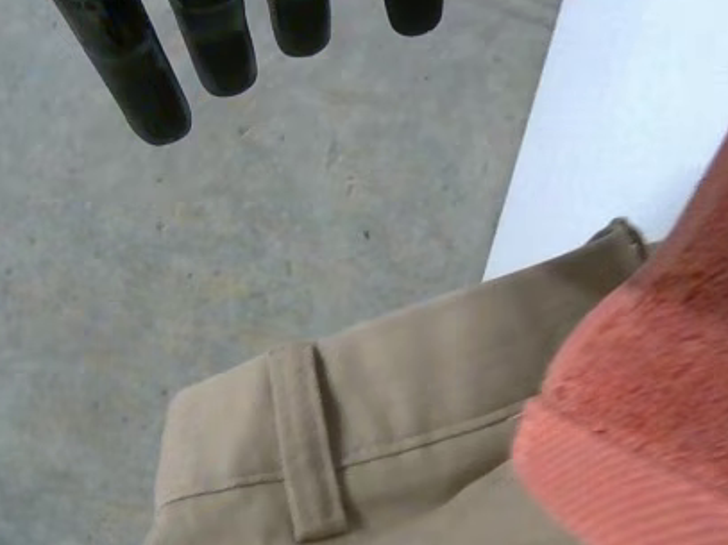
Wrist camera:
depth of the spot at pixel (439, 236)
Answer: It's about 56.2 centimeters away.
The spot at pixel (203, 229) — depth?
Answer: Roughly 54.5 centimeters from the viewpoint.
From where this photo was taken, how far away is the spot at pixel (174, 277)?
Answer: 54.7 centimeters, roughly.
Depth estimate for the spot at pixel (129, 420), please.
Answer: It's roughly 55.5 centimeters from the lens.
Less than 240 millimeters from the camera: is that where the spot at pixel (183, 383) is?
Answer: no
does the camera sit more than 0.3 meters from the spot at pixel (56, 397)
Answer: yes
